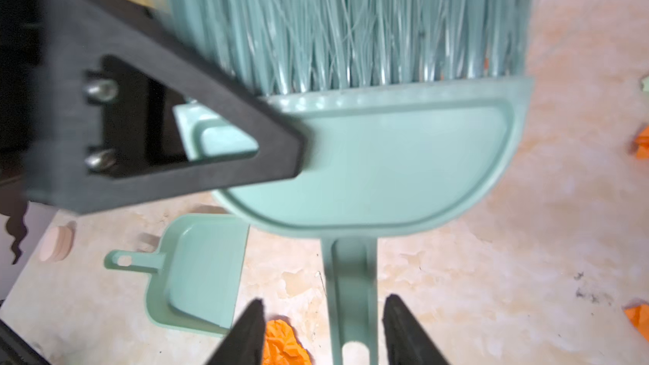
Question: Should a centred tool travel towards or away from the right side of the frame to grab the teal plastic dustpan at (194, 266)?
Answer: Away from.

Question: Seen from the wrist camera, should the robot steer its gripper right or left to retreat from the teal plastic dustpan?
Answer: Right.

